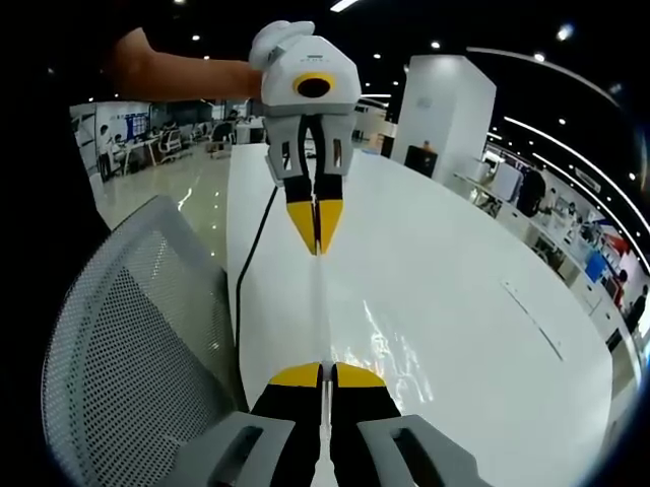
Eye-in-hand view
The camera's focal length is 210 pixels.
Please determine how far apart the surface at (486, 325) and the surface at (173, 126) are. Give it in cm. 619.2
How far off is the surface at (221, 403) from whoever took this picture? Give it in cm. 17.1
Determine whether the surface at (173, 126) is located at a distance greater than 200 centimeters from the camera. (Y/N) Y
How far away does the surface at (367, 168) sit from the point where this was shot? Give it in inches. 42.4
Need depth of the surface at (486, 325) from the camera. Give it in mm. 302
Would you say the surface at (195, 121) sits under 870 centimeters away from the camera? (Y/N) Y
